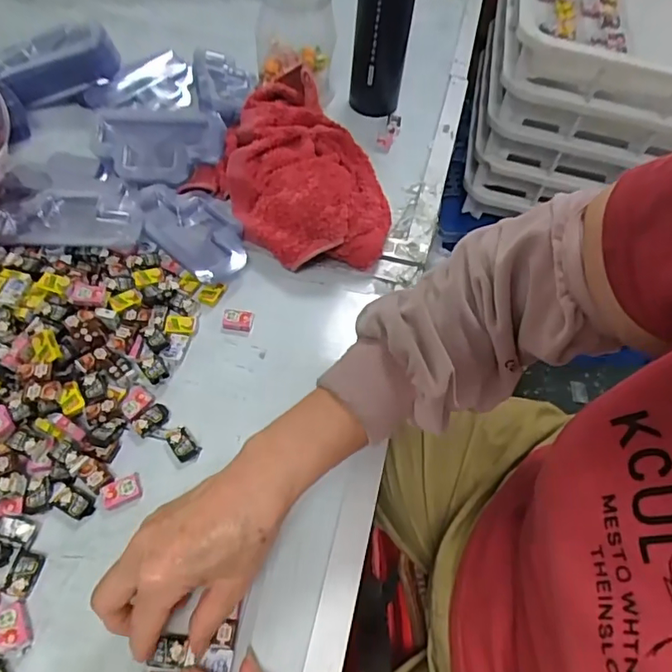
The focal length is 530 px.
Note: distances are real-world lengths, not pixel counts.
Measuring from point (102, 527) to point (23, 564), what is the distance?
51 mm

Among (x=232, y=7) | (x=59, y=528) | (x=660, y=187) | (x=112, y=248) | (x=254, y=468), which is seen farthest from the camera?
(x=232, y=7)

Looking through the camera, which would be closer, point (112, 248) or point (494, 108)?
point (112, 248)

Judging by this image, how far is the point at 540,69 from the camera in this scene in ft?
2.22

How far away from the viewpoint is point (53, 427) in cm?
40.4

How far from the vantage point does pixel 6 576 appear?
1.158 feet

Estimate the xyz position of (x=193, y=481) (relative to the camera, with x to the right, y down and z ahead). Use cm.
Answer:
(-10.9, 11.1, 40.2)

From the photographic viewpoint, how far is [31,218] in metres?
0.52

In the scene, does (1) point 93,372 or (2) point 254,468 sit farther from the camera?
(1) point 93,372

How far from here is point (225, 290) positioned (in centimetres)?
49.7

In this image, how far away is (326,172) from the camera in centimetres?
52.0

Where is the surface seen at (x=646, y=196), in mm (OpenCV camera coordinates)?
(144, -65, 245)

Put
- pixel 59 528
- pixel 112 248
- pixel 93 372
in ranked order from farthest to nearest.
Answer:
pixel 112 248, pixel 93 372, pixel 59 528

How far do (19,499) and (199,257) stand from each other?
24.8 cm

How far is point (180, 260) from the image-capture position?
1.647ft

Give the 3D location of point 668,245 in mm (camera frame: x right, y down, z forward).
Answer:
(144, -39, 229)

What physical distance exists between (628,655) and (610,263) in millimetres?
170

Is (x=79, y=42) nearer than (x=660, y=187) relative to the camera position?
No

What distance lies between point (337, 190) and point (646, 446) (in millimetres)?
360

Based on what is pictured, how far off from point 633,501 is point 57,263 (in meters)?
0.48

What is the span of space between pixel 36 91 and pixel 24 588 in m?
0.56

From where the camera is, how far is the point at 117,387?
1.415ft

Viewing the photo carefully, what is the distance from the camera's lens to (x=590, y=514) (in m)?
0.24
